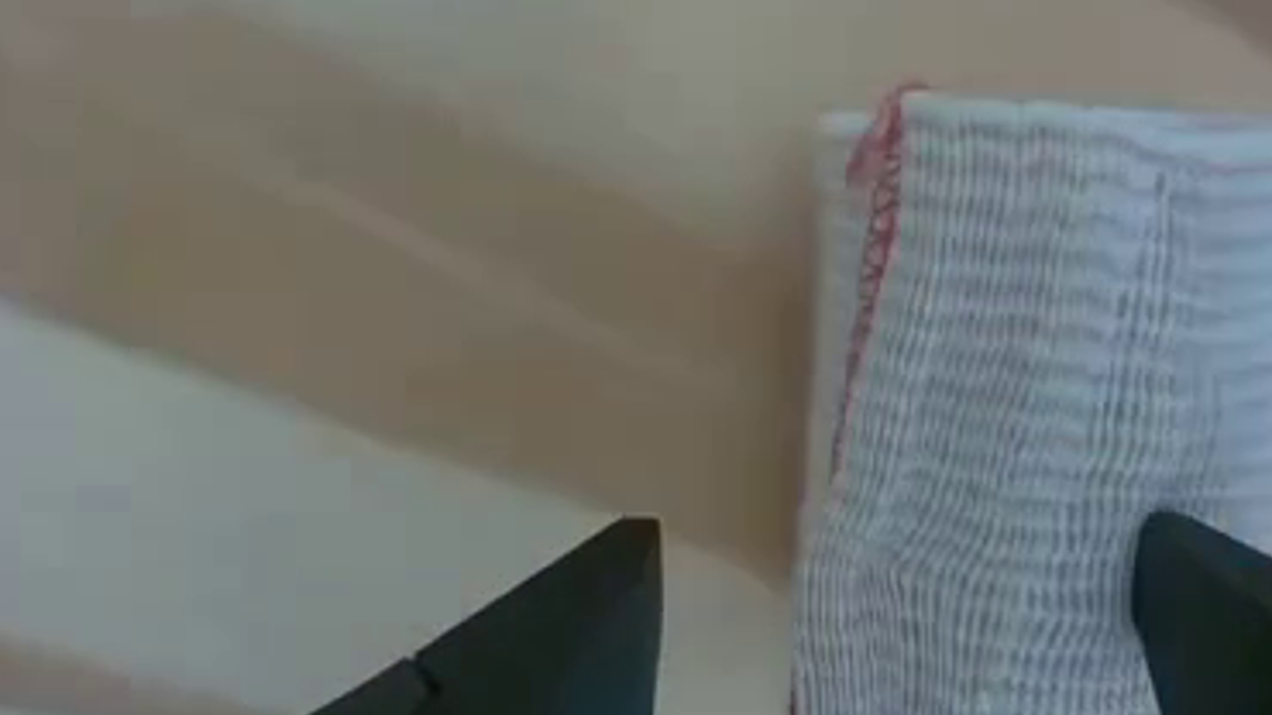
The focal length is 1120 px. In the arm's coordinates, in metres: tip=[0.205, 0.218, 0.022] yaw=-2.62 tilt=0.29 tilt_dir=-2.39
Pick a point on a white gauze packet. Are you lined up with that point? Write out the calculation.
White gauze packet: pixel (1046, 486)
Going straight down, the gripper lands at: (897, 548)
Error right in the image ≈ 0.013 m
Error up in the image ≈ 0.007 m
Image right, in the arm's axes = (cos(yaw), sin(yaw)) = (cos(-2.62), sin(-2.62)) = (-0.867, -0.498)
Image up, in the arm's axes = (-sin(yaw), cos(yaw)) = (0.498, -0.867)
Move = error right × image right + error up × image up = 0.013 × (-0.867, -0.498) + 0.007 × (0.498, -0.867) = (-0.008, -0.013) m
Goal = tip + move = (0.205, 0.218) + (-0.008, -0.013) = (0.197, 0.205) m
Distance to move = √((-0.008)² + (-0.013)²) = 0.015 m
Lined up (within 0.02 m)? 0.015 < 0.02, so yes
